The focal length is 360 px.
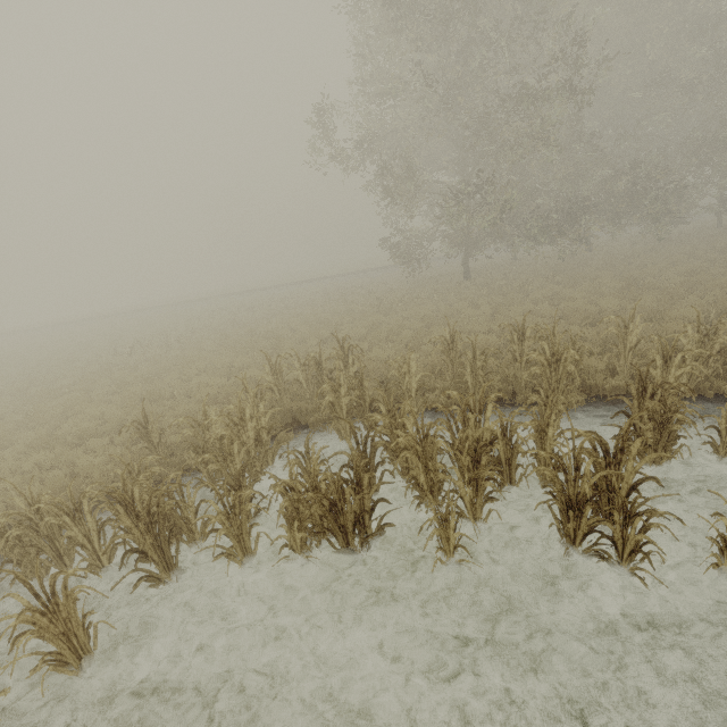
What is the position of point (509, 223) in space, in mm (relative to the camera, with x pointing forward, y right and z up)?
(19672, 7899, 7592)

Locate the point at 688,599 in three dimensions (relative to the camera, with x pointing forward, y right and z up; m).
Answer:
(4.08, 3.65, -2.64)

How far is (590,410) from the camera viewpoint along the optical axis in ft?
24.1

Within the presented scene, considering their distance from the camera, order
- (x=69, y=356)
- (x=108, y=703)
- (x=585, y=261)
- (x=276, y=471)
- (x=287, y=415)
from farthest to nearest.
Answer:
(x=585, y=261) → (x=69, y=356) → (x=287, y=415) → (x=276, y=471) → (x=108, y=703)

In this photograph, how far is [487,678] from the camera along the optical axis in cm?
379

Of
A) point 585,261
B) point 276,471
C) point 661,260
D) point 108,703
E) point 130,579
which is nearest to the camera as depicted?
point 108,703

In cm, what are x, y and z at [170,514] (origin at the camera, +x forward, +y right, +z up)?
(526, -279, -218)

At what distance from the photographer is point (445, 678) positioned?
3.86 m

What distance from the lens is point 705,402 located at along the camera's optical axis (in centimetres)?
688

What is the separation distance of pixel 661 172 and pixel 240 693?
80.5ft

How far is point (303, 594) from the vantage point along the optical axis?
498 centimetres

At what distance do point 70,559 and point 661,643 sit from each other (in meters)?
7.76

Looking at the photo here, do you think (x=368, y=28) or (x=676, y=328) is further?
(x=368, y=28)

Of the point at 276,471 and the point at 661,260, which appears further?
the point at 661,260

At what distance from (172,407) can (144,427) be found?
3783 millimetres

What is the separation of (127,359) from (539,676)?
18.6 meters

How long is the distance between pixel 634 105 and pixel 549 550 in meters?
27.5

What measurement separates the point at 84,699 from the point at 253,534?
8.27 feet

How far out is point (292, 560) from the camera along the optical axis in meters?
5.07

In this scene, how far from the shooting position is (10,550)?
5152 millimetres

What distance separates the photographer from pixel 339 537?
493 cm

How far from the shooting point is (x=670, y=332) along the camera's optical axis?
8.88 metres

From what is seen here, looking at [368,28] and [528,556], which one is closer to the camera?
[528,556]
